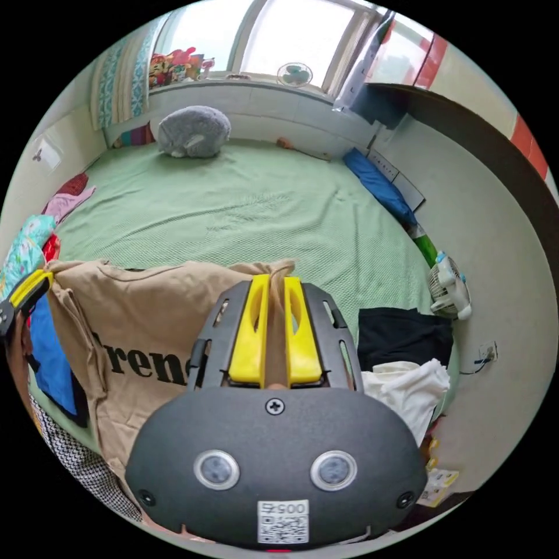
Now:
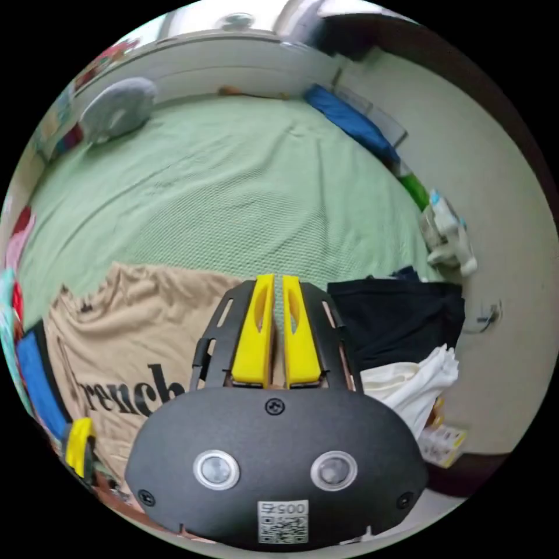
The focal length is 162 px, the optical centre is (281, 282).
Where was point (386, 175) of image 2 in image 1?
[404, 237]
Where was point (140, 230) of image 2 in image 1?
[228, 247]
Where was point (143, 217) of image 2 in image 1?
[230, 238]
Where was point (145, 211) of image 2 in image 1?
[232, 234]
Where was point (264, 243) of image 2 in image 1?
[318, 278]
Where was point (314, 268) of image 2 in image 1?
[349, 301]
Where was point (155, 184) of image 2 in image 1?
[236, 215]
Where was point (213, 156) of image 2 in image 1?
[281, 206]
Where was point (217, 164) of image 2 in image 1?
[285, 213]
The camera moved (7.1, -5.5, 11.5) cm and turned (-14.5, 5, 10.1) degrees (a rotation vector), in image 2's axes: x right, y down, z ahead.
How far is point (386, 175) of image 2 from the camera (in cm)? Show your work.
In image 1: (404, 237)
Lens distortion: too large to triangulate
Depth by eye ≈ 47.0 cm
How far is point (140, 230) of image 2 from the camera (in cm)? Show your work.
In image 1: (228, 247)
Lens distortion: too large to triangulate
Depth by eye ≈ 21.4 cm
